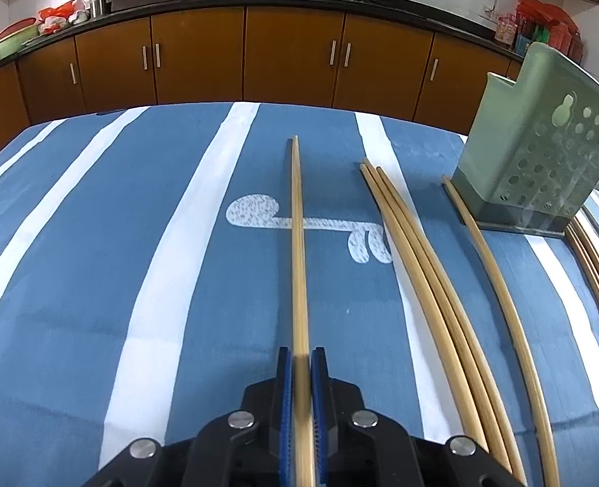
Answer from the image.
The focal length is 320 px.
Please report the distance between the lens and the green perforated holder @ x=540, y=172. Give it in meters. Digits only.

0.174

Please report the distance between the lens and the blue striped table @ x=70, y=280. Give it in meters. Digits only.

0.142

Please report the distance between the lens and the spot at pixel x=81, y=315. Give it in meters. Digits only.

0.128

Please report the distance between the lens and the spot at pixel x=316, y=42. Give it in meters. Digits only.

1.071

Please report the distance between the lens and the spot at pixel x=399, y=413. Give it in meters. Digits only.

0.112

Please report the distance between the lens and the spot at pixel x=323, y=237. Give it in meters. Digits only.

0.182

